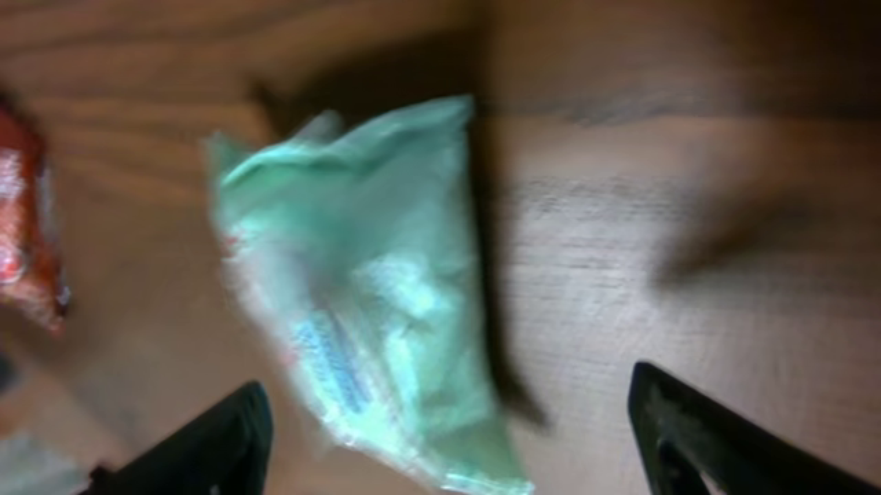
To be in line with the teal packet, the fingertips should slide two centimetres left.
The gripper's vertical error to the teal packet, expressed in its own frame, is four centimetres up.
